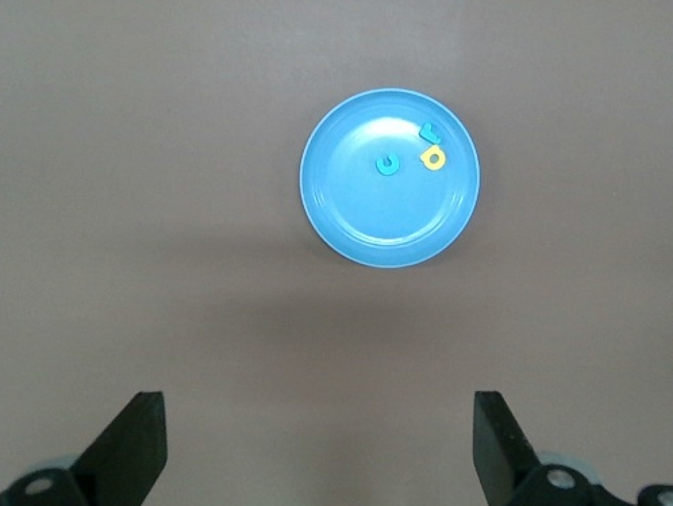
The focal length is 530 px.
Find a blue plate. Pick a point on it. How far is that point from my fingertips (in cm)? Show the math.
Where the fingertips would meet: pixel (321, 403), depth ≈ 16.4 cm
Blue plate: pixel (391, 164), depth ≈ 59.2 cm
Ahead = object depth − fingertip depth = 59.2 − 16.4 = 42.8 cm
Right of the fingertips ≈ 5.2 cm
Down from the fingertips ≈ -10.8 cm
Total distance = √(ahead² + right² + down²) = √(42.8² + 5.2² + (-10.8)²) = 44.4 cm
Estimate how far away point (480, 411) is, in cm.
14.1
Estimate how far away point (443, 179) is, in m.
0.595
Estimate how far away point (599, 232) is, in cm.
61.5
